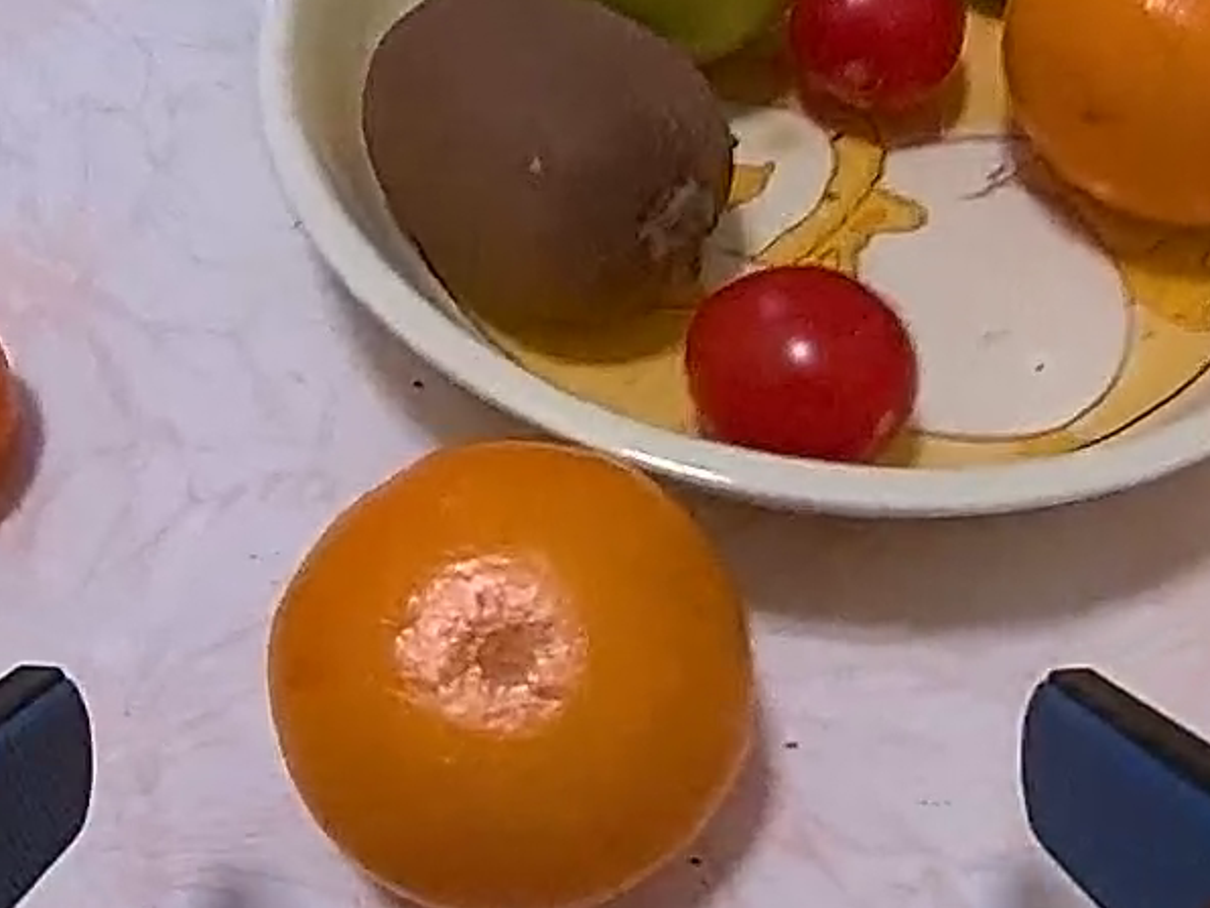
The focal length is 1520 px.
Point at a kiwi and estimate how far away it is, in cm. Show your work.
Location: (549, 153)
Edge pixels: (368, 155), (731, 155)
Apparent size = 731 - 368 = 363 px
Real size ≈ 5.5 cm
Depth = focal length * real size / apparent size = 1520 * 5.5 / 363 = 23.0 cm
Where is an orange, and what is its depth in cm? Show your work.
Location: (516, 703)
Edge pixels: (313, 814), (712, 548)
Apparent size = sqrt((712 - 313)^2 + (814 - 548)^2) = 480 px
Real size ≈ 5.6 cm
Depth = focal length * real size / apparent size = 1520 * 5.6 / 480 = 17.7 cm
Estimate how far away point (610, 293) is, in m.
0.221
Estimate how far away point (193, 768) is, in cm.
20.0
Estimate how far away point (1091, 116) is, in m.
0.225
